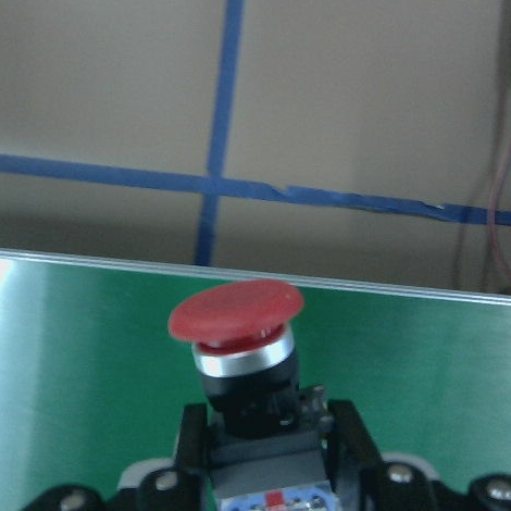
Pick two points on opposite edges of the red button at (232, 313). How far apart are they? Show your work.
Physical size ~ 3.9 cm
Edge pixels: (169, 325), (304, 301)
Size in the image = sqrt((304 - 169)**2 + (325 - 301)**2) = 137 px
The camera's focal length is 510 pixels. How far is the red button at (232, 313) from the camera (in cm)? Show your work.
Distance from the camera = focal length * physical size / size in the image = 510 * 3.9 / 137 = 14.5 cm
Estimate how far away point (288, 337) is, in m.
0.143
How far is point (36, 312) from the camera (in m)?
0.221
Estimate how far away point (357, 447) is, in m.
0.128
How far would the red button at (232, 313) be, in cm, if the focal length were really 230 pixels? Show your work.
Distance from the camera = focal length * physical size / size in the image = 230 * 3.9 / 137 = 6.5 cm
